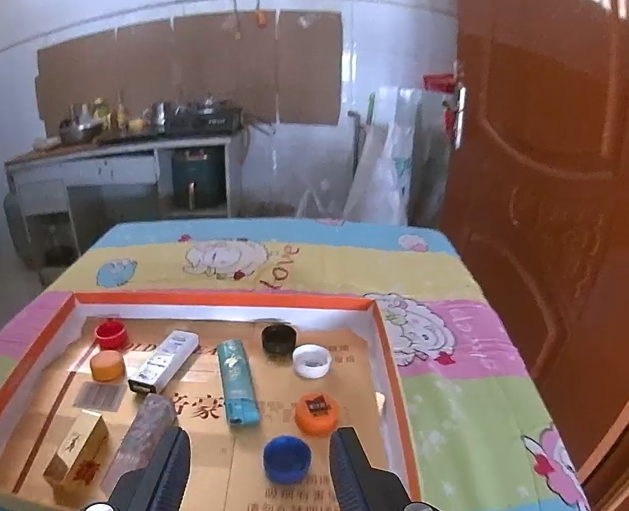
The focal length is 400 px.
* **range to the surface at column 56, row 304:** 381 mm
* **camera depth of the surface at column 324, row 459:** 232 mm
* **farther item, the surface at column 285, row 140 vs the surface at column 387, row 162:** the surface at column 285, row 140
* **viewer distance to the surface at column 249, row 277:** 452 mm
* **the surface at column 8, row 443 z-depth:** 203 mm
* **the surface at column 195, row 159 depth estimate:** 1746 mm
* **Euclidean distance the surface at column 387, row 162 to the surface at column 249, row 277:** 1154 mm
